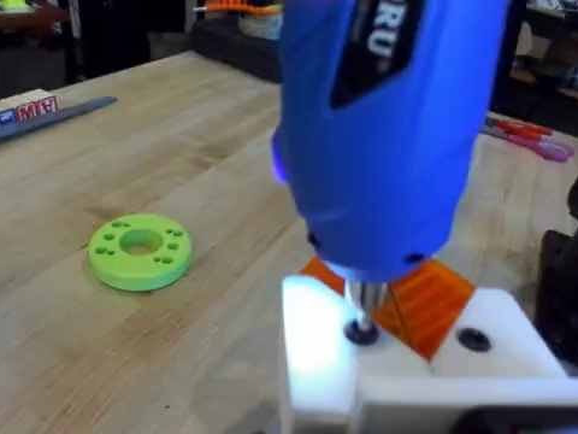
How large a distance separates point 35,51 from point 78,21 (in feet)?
2.965

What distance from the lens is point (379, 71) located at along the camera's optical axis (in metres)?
0.102

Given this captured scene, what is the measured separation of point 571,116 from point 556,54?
0.248m

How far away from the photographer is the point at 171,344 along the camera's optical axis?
0.329 meters

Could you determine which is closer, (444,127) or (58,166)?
(444,127)

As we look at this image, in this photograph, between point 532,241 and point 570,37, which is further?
point 570,37

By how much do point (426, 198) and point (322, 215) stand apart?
2.8 centimetres

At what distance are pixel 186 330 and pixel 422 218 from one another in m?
0.264

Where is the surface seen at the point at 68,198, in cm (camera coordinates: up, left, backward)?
(2.0, 23.4, -45.2)

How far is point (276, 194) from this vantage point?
1.713 ft

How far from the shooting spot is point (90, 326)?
329mm

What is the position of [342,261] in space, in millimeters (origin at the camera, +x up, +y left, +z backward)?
(-13, -15, -128)

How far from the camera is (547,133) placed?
31.76 inches

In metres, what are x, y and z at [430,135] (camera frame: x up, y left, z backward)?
(0.020, -0.034, -0.109)

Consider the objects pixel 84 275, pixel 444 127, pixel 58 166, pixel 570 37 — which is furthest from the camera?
pixel 570 37

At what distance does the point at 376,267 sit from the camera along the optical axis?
5.25 inches

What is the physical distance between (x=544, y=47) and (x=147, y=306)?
1.940m

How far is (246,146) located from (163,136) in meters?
0.115

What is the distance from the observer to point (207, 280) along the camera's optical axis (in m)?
0.390

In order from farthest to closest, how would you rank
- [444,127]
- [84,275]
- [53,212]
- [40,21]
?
[40,21] > [53,212] > [84,275] > [444,127]

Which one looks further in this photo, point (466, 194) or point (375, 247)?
point (466, 194)

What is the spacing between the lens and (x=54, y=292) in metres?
0.350

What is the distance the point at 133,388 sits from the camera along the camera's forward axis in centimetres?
29.5
